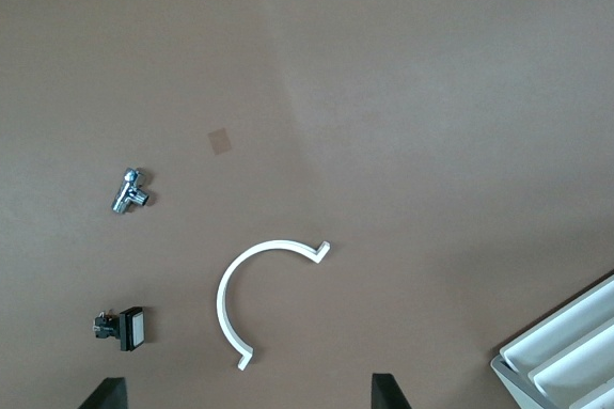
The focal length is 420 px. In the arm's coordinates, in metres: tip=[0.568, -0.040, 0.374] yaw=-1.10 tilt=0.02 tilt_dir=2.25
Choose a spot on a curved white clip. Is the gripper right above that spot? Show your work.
Curved white clip: at (315, 255)
Spot straight below the gripper: (275, 248)
Gap right in the image ~ 0.050 m
Gap up in the image ~ -0.007 m
Image right, in the arm's axes = (cos(yaw), sin(yaw)) = (cos(-1.10), sin(-1.10)) = (0.454, -0.891)
Image up, in the arm's axes = (-sin(yaw), cos(yaw)) = (0.891, 0.454)
Move = gap right * image right + gap up * image up = 0.050 * (0.454, -0.891) + (-0.007) * (0.891, 0.454) = (0.016, -0.048) m
Goal = tip + move = (0.568, -0.040) + (0.016, -0.048) = (0.584, -0.088) m
Length of the move = sqrt(0.016**2 + (-0.048)**2) = 0.051 m
Lined up (within 0.02 m)? 0.051 >= 0.02, so no
